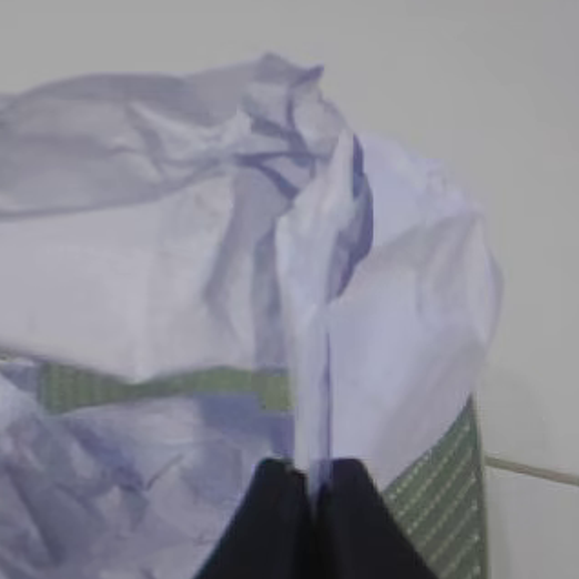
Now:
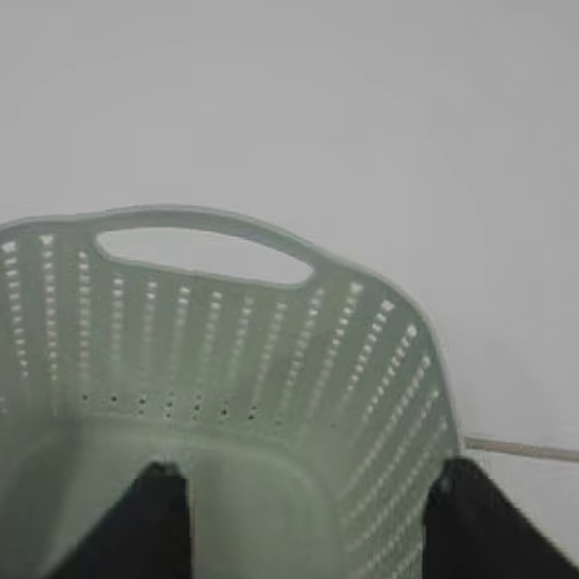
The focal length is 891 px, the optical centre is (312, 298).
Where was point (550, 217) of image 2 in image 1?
[564, 283]
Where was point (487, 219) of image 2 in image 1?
[510, 280]
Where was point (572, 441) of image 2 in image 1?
[570, 468]
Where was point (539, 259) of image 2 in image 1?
[553, 317]
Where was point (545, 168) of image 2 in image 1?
[562, 241]
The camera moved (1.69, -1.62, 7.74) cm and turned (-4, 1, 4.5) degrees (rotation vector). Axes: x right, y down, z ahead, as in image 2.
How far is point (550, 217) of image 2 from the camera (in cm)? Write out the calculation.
Same point in image 1: (564, 283)
Lens distortion: small
With the camera's turn undone = (564, 283) rotated by (4, -1, -4.5) degrees = (544, 202)
Disparity in y = 202 − 217 = -15 px
Pixels from centre = 202 − 298 = -96 px
Depth = (focal length × move down − pixels from centre × move ahead) / disparity = (891 × (-1.62) − (-96) × 7.74) / (-15) = (-1443.42 − (-743.04)) / (-15) = -700.38 / (-15) = 46.7 cm
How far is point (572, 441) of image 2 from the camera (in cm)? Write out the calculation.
Same point in image 1: (570, 468)
Lens distortion: small
With the camera's turn undone = (570, 468) rotated by (4, -1, -4.5) degrees = (561, 384)
Disparity in y = 384 − 441 = -57 px
Pixels from centre = 384 − 298 = 86 px
Depth = (focal length × move down − pixels from centre × move ahead) / disparity = (891 × (-1.62) − 86 × 7.74) / (-57) = (-1443.42 − 665.64) / (-57) = -2109.06 / (-57) = 37.0 cm
